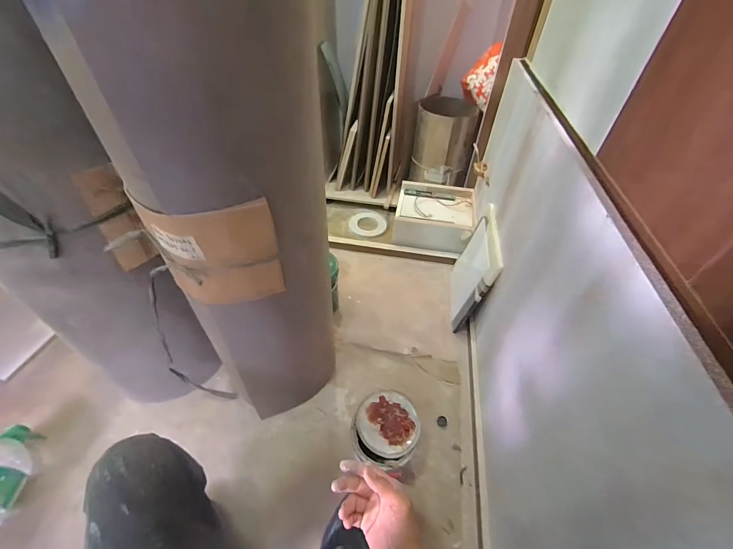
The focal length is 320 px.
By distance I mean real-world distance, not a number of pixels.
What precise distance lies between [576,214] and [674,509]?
433 mm

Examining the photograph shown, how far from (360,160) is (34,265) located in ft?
6.27

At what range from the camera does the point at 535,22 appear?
1139 millimetres

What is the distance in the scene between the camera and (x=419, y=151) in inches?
83.77

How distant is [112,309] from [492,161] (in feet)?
4.30

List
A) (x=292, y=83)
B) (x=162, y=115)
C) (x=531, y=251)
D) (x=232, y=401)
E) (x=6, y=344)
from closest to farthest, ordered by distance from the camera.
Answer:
1. (x=162, y=115)
2. (x=292, y=83)
3. (x=531, y=251)
4. (x=232, y=401)
5. (x=6, y=344)

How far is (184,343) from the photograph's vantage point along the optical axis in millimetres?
810

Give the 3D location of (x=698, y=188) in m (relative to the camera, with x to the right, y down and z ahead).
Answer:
(0.370, -0.096, 0.359)

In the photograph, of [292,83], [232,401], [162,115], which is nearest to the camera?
[162,115]

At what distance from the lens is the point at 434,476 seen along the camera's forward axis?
2.919 ft

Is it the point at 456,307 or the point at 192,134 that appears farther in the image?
the point at 456,307

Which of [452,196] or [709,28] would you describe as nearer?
[709,28]

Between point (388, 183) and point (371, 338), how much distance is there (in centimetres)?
143.7

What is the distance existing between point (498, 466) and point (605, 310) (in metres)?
0.49

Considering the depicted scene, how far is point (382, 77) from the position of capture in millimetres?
1846

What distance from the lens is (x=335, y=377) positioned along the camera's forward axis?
106.9 centimetres

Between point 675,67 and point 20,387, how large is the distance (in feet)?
5.67

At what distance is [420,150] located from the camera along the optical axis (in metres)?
2.12

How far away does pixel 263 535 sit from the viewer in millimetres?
755

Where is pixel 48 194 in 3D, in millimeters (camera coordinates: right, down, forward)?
(-518, -131, 525)

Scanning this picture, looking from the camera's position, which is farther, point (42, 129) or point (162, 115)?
point (42, 129)

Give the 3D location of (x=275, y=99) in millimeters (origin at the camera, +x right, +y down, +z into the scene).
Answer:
(-126, -242, 444)

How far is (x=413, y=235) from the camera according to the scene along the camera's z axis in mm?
1453
